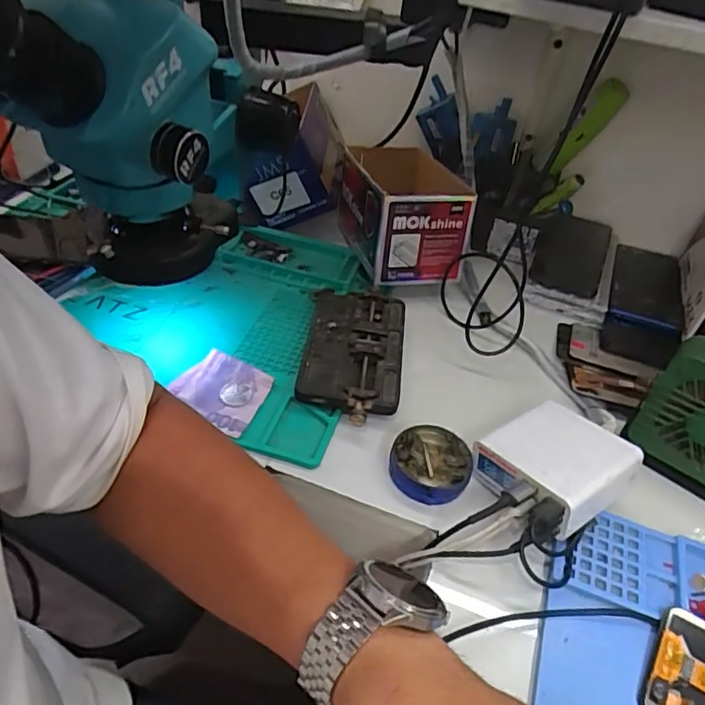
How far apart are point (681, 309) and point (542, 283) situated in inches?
6.13

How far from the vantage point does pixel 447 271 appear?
0.56m

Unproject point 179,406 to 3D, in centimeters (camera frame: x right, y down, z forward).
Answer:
(-10.9, 3.4, 35.6)

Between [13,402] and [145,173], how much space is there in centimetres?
16.5

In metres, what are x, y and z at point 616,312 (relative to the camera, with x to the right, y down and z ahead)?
(0.279, -0.043, 0.597)

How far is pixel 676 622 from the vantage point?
1.169ft

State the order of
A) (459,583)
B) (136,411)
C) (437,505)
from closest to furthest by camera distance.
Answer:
(136,411)
(459,583)
(437,505)

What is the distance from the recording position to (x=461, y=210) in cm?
53.7

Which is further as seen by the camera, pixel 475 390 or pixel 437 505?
pixel 475 390

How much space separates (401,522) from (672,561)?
0.621 feet

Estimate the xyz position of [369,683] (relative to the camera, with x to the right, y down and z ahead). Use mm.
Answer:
(7, 138, 235)

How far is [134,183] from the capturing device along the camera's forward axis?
0.36 meters

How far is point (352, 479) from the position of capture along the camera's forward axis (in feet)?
1.40

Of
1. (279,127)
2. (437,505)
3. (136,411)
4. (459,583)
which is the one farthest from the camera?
(279,127)

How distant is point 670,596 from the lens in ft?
1.23

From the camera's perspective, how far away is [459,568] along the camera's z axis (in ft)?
1.25

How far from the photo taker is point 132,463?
323 mm

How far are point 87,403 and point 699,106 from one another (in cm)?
67.7

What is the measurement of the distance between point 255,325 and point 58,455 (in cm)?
26.4

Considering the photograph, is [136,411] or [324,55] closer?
[136,411]

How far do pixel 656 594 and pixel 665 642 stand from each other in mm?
32

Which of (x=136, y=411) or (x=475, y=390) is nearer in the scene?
(x=136, y=411)

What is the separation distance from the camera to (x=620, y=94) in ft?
1.84
